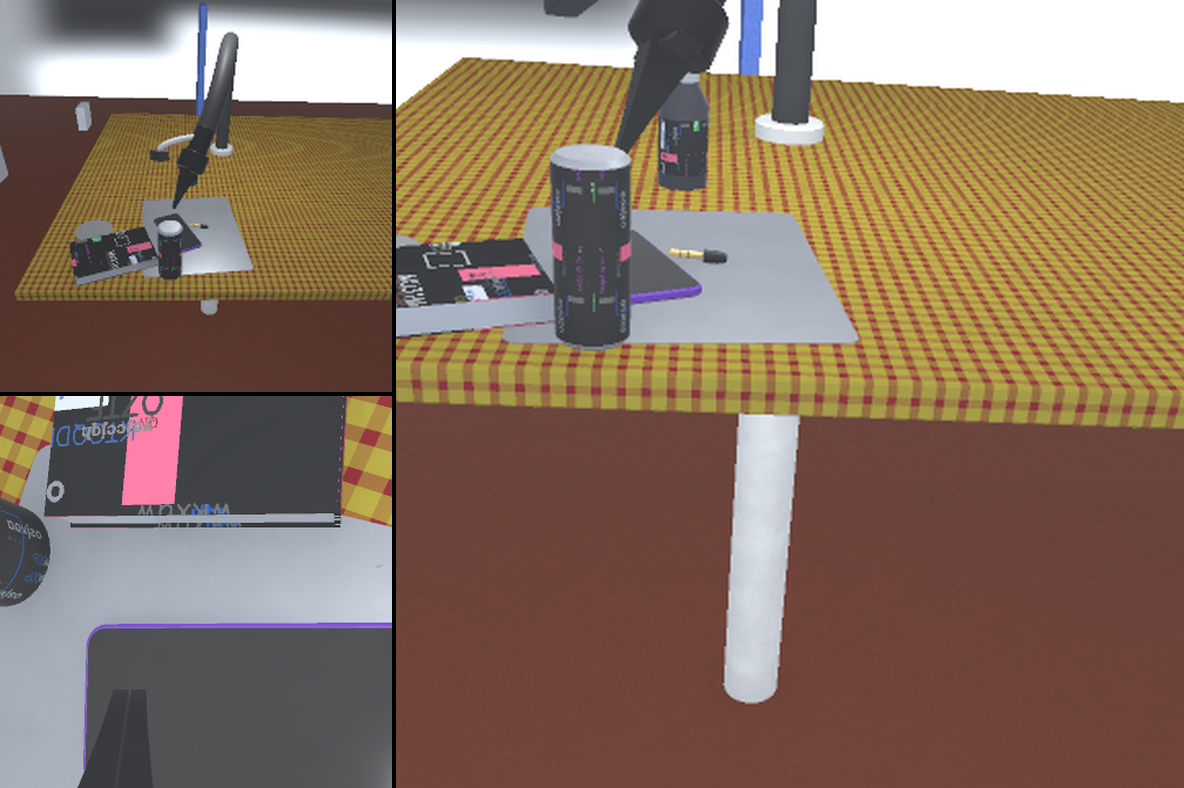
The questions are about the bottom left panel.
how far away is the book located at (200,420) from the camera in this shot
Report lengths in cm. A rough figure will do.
Seen from the camera, the book located at (200,420) lies at a depth of 19 centimetres.
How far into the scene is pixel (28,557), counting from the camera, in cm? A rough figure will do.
Looking through the camera, pixel (28,557) is about 22 centimetres away.
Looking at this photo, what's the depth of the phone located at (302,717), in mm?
Measured from the camera, the phone located at (302,717) is 186 millimetres away.
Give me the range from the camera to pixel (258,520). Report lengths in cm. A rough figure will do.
The distance between the lens and pixel (258,520) is 20 centimetres.
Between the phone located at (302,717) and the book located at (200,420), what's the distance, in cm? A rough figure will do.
In the real scene, the phone located at (302,717) and the book located at (200,420) are separated by 13 centimetres, point to point.
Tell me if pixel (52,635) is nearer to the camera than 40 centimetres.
yes
